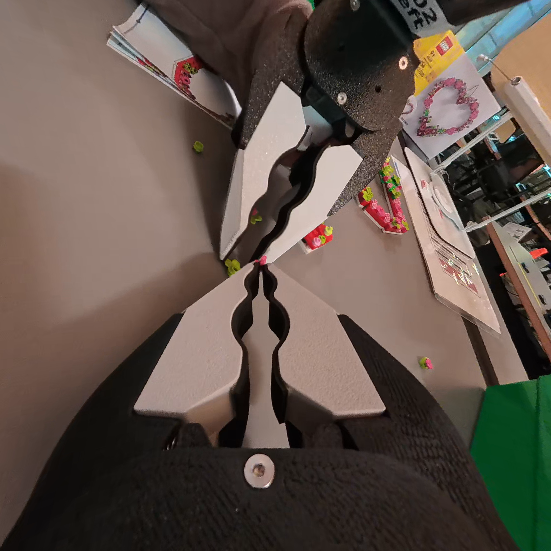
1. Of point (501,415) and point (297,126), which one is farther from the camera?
Point (501,415).
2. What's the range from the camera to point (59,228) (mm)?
121 millimeters.
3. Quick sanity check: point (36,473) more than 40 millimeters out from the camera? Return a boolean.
True
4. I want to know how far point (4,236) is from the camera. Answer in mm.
107 millimeters.
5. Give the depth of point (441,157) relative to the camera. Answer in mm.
2554 millimeters.
